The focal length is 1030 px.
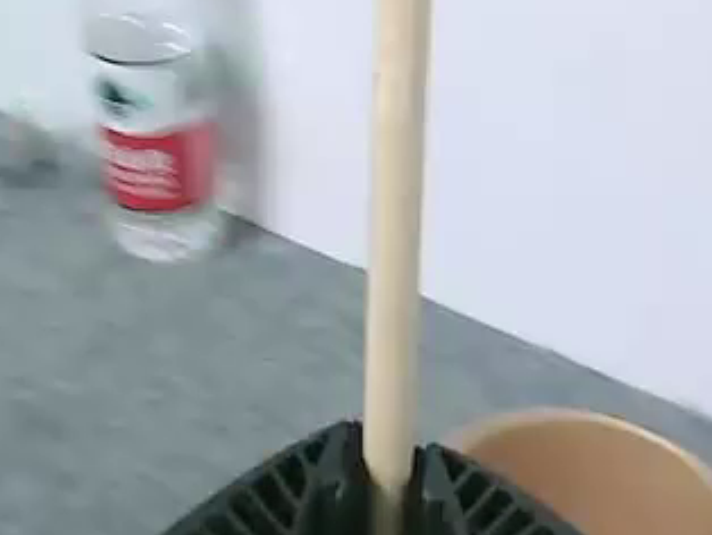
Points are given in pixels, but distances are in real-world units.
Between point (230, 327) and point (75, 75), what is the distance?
25.5 cm

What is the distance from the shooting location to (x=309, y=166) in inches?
25.34

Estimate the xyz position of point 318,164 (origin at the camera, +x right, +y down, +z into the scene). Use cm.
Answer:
(-2.3, -6.4, 63.7)

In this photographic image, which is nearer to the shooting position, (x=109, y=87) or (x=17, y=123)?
(x=109, y=87)

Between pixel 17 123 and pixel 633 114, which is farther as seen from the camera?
pixel 17 123

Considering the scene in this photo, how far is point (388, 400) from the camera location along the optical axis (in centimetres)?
12.7

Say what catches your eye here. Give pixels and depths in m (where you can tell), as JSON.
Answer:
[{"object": "stick", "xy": [393, 155], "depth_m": 0.118}, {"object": "cups", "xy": [638, 508]}]

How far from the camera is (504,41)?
0.52 meters

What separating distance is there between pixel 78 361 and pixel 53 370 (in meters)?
0.01

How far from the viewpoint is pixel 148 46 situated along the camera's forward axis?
1.904 ft

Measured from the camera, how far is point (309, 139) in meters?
0.63

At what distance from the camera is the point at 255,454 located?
1.660 feet

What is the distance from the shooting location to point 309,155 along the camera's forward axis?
63.8cm

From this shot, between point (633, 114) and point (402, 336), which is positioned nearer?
point (402, 336)

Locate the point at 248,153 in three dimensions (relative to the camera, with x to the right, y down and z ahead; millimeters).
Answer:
(-69, -74, 668)

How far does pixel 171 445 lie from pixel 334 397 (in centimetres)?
8.5

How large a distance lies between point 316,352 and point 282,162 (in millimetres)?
145

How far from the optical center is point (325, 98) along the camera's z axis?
0.61m
